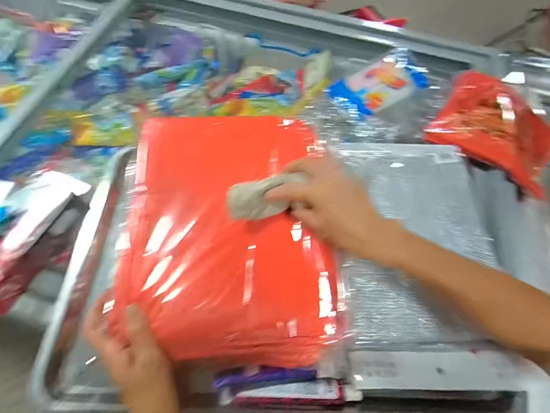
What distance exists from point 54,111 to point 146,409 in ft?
1.938

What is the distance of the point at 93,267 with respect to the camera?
409 millimetres

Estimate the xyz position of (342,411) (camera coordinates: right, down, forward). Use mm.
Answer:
(79, 239, 339)

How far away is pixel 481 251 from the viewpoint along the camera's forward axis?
1.317 ft

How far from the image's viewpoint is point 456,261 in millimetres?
303

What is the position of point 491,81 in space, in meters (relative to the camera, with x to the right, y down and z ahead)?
(0.418, -0.242, 0.561)

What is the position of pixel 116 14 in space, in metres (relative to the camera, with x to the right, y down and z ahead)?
(-0.365, -0.442, 0.668)

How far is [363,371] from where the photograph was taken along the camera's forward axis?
0.345m

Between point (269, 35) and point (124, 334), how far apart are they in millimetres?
764

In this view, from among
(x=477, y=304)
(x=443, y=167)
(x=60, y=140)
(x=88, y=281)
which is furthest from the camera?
(x=60, y=140)

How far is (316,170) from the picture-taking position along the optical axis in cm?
34.0

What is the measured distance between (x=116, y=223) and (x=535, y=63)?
3.034 feet

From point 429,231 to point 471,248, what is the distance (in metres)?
0.057

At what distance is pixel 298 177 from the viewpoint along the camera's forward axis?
349 mm

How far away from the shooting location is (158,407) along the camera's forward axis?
11.47 inches

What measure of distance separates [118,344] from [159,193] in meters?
0.177

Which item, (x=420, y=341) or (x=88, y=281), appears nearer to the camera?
(x=420, y=341)

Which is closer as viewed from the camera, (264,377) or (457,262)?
(457,262)

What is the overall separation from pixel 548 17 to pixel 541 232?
1.679m

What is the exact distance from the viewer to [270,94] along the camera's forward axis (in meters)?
0.729

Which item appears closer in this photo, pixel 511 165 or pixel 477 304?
pixel 477 304

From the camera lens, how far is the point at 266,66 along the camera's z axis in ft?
2.432

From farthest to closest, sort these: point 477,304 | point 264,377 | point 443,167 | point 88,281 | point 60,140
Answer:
1. point 60,140
2. point 443,167
3. point 88,281
4. point 264,377
5. point 477,304
